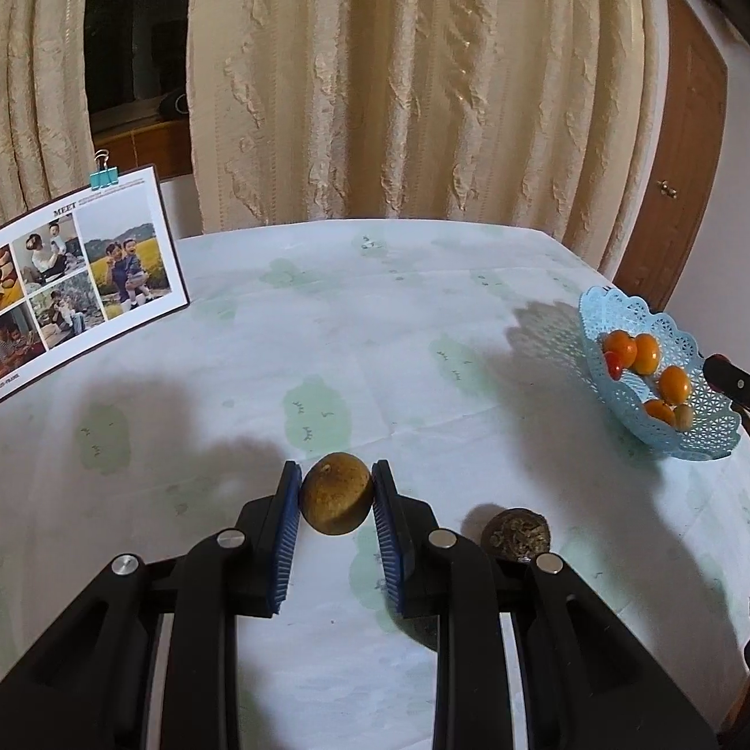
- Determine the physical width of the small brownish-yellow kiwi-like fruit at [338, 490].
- 2.6 cm
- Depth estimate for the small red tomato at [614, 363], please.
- 24.7 cm
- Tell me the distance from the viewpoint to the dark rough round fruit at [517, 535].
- 15.1 cm
